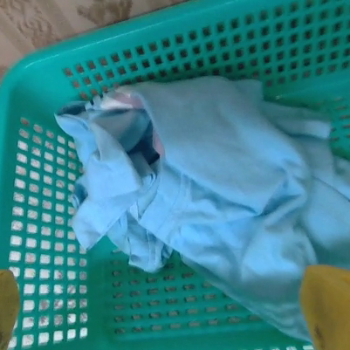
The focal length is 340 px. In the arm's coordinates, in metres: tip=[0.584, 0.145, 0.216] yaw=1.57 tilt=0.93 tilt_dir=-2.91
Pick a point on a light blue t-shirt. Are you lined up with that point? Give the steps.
Light blue t-shirt: pixel (223, 171)
Going straight down, the gripper lands at: (232, 306)
Gap right in the image ≈ 0.010 m, after correcting for the viewing angle (in raw pixels, the point is left of the landing spot)
Gap up in the image ≈ 0.082 m
Image right, in the arm's axes = (cos(yaw), sin(yaw)) = (cos(1.57), sin(1.57)) = (0.001, 1.000)
Image up, in the arm's axes = (-sin(yaw), cos(yaw)) = (-1.000, 0.001)
Move = gap right * image right + gap up * image up = 0.010 * (0.001, 1.000) + 0.082 * (-1.000, 0.001) = (-0.082, 0.010) m
Target = tip + move = (0.584, 0.145) + (-0.082, 0.010) = (0.502, 0.155) m
Distance to move = sqrt((-0.082)^2 + 0.010^2) = 0.083 m
Lined up (within 0.02 m)? 0.083 >= 0.02, so no
